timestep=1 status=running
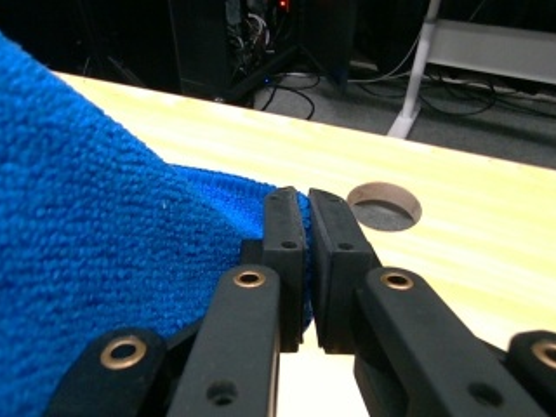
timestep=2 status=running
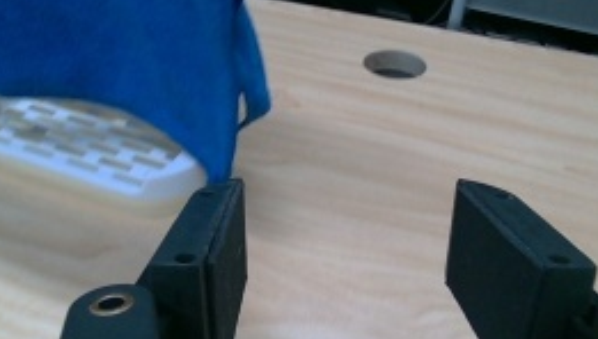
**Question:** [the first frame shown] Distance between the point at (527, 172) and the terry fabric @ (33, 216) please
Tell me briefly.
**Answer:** Roughly 31.0 cm.

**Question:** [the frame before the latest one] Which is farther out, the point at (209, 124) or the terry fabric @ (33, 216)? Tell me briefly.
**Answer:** The point at (209, 124) is more distant.

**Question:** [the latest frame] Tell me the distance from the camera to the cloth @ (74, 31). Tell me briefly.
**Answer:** Its depth is about 23.2 cm.

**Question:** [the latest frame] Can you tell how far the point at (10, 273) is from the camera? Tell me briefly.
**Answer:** I'd say 22.9 cm.

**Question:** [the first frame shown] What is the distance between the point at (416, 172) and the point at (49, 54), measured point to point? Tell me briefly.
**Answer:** It comes to 136.7 cm.

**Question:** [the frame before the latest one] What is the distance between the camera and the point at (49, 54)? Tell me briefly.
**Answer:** Close to 122.7 cm.

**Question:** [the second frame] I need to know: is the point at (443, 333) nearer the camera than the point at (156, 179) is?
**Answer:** Yes.

